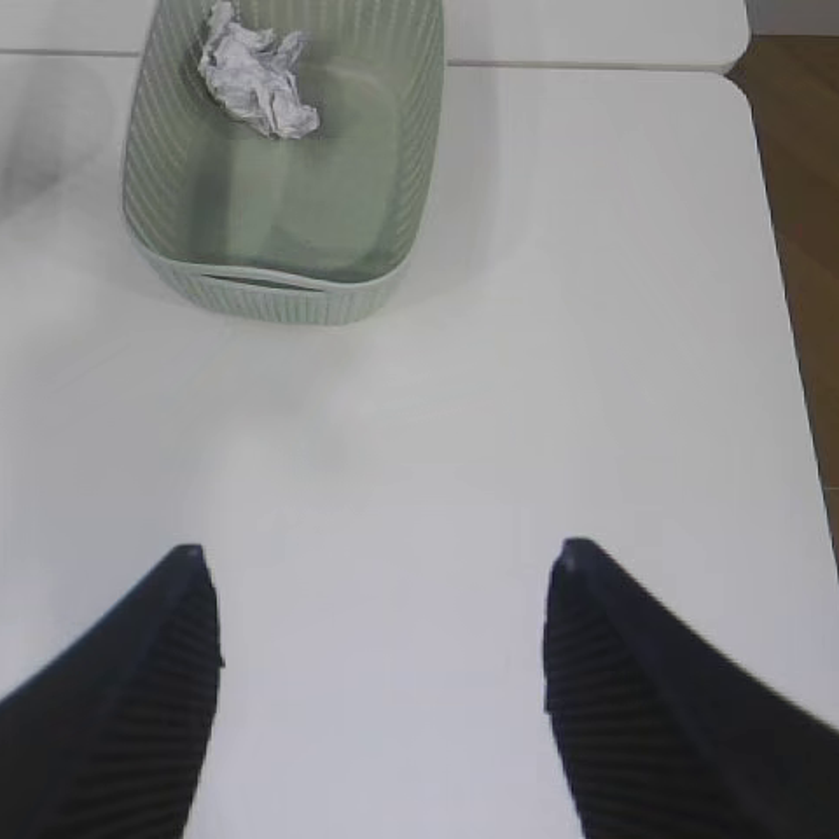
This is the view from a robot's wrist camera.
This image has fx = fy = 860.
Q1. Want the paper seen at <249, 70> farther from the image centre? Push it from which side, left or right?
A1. Right.

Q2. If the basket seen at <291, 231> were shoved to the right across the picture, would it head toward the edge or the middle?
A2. The middle.

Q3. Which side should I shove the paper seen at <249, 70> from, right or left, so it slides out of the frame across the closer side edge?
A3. Right.

